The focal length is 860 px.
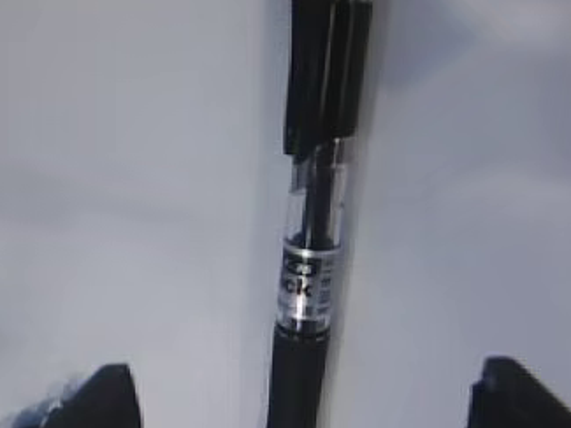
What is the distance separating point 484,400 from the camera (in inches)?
4.19

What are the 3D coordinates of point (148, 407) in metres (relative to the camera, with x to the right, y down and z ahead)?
(-0.032, 0.045, 0.202)

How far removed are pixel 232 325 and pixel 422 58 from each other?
0.235 feet

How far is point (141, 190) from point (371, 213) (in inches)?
1.95

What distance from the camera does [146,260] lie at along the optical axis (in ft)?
0.62

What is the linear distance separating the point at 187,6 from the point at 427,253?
2.74 inches

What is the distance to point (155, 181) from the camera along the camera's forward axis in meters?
0.18

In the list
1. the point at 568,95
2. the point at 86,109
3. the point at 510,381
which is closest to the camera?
the point at 510,381

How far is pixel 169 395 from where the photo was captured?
0.20m

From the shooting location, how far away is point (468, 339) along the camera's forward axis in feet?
0.59

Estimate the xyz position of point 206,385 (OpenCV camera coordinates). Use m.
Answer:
(-0.018, 0.039, 0.197)

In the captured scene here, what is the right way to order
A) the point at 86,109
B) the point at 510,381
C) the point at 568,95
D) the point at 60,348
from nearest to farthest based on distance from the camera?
the point at 510,381
the point at 568,95
the point at 86,109
the point at 60,348

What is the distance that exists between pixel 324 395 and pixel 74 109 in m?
0.08

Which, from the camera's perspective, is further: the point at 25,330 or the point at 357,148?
the point at 25,330

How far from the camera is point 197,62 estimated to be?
0.17 metres

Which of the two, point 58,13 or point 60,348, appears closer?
point 58,13

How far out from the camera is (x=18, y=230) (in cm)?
19.5

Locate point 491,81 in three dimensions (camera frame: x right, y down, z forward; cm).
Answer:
(3.9, -2.5, 16.3)

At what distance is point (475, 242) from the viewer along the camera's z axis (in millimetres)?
174

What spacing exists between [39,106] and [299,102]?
59 millimetres

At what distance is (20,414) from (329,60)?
117 millimetres

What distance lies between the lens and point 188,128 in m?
0.18

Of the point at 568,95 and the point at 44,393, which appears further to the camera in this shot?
the point at 44,393
